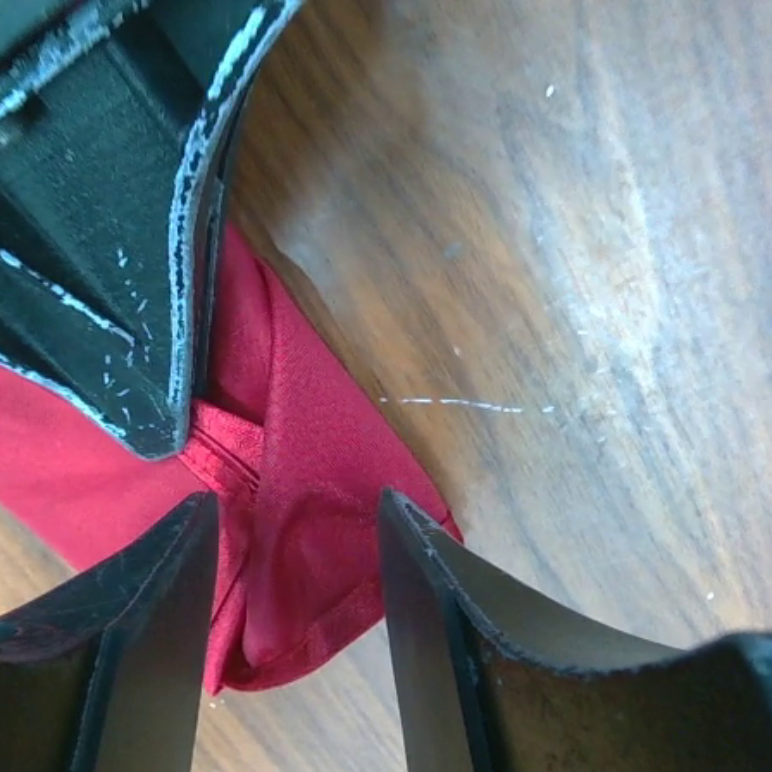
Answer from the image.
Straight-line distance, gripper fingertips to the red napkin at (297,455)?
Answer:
11 mm
